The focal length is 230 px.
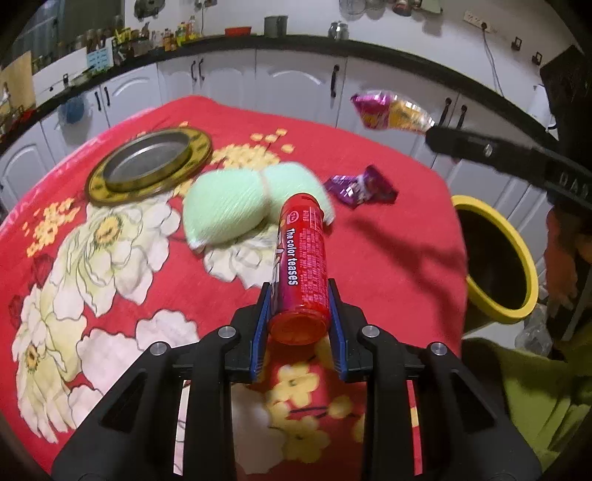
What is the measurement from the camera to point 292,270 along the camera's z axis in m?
0.10

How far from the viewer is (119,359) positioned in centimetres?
10.5

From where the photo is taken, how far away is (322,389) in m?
0.12

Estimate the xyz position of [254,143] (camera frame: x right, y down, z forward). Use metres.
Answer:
(-0.058, -0.130, 0.298)

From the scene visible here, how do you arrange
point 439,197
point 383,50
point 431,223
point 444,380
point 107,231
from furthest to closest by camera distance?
point 383,50
point 439,197
point 431,223
point 107,231
point 444,380

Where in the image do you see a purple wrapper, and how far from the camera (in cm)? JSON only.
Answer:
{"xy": [360, 186], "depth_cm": 23.2}

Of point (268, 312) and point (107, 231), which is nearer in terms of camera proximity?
point (268, 312)

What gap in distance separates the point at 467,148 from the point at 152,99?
1.63 meters

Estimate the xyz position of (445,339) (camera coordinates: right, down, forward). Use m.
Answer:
(0.121, 0.084, 0.142)

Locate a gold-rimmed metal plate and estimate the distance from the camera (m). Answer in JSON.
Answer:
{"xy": [147, 166], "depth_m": 0.255}

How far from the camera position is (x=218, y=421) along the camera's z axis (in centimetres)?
4.1

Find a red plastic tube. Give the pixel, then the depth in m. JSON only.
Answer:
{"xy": [300, 252], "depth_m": 0.109}

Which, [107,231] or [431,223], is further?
[431,223]

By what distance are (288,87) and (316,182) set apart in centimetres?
78.1

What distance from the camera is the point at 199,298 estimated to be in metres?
0.15

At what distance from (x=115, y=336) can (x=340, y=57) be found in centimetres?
88.3

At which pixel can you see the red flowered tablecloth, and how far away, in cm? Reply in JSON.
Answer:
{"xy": [388, 252], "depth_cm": 19.5}

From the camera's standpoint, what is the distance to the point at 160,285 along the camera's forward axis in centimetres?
15.0

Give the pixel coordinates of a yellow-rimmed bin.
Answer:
[518,259]

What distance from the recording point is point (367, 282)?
0.567ft

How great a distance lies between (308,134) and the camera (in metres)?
0.33

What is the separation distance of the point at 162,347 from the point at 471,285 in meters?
0.34
